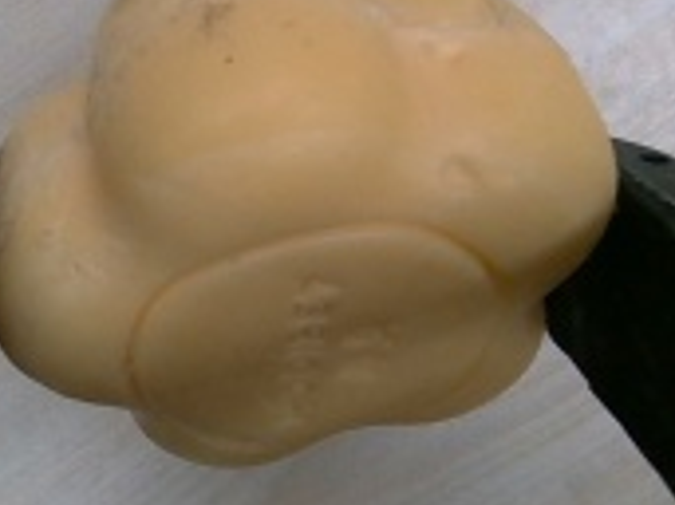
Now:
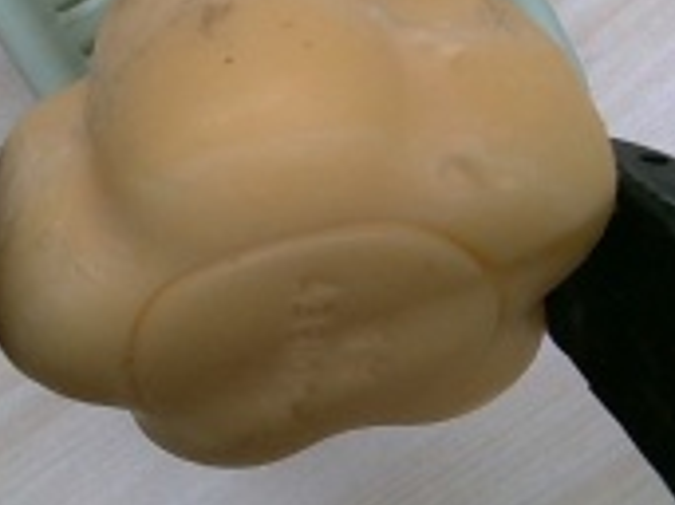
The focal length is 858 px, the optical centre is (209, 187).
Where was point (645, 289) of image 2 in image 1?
on the gripper
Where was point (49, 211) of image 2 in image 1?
moved
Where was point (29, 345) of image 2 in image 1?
on the gripper
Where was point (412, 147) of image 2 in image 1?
moved
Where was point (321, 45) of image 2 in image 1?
moved
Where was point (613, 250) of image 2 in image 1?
on the gripper
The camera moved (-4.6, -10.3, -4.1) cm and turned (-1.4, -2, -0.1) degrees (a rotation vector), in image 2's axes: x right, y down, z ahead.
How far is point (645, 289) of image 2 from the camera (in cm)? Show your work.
In image 1: it moves with the camera, so can't triangulate
Depth ≈ 8.4 cm
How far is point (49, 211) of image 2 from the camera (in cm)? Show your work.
In image 1: it moved, so can't triangulate
Depth ≈ 8.2 cm
